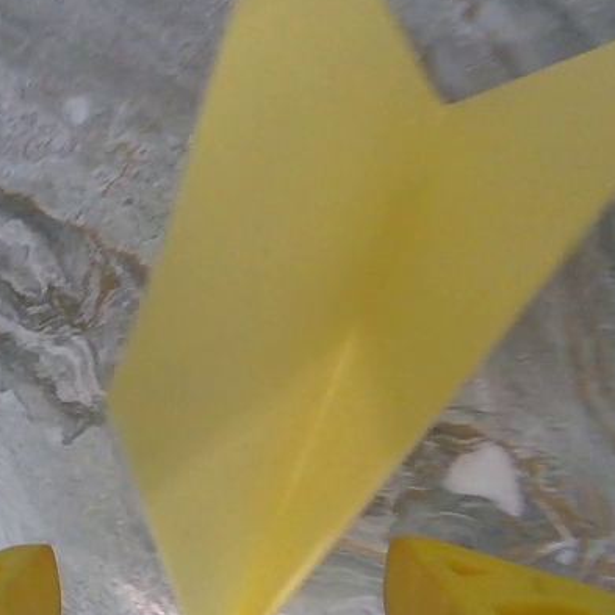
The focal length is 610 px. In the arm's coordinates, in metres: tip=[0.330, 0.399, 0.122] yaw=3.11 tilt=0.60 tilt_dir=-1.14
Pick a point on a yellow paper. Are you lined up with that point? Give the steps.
Yellow paper: pixel (365, 230)
Spot straight below the gripper: (315, 480)
Gap right in the image ≈ 0.019 m
Gap up in the image ≈ 0.075 m
Image right, in the arm's axes = (cos(yaw), sin(yaw)) = (cos(3.11), sin(3.11)) = (-1.000, 0.032)
Image up, in the arm's axes = (-sin(yaw), cos(yaw)) = (-0.032, -1.000)
Move = gap right × image right + gap up × image up = 0.019 × (-1.000, 0.032) + 0.075 × (-0.032, -1.000) = (-0.021, -0.074) m
Goal = tip + move = (0.330, 0.399) + (-0.021, -0.074) = (0.309, 0.325) m
Distance to move = √((-0.021)² + (-0.074)²) = 0.077 m
Lined up (within 0.02 m)? 0.077 ≥ 0.02, so no
